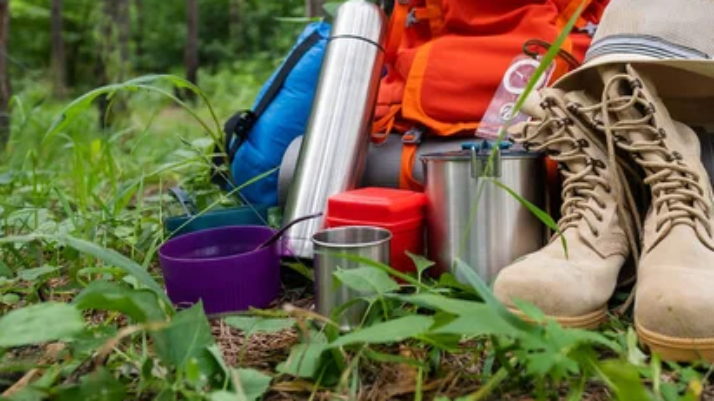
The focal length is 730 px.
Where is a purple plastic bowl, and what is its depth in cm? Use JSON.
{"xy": [221, 268], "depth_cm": 71.2}
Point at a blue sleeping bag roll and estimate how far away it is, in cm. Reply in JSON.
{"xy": [275, 118], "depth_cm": 102.0}
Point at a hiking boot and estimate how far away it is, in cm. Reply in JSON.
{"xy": [680, 233], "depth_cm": 66.8}
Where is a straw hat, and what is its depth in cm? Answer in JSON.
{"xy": [683, 56], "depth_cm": 77.7}
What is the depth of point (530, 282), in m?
0.646
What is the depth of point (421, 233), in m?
0.801
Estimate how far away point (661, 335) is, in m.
0.587
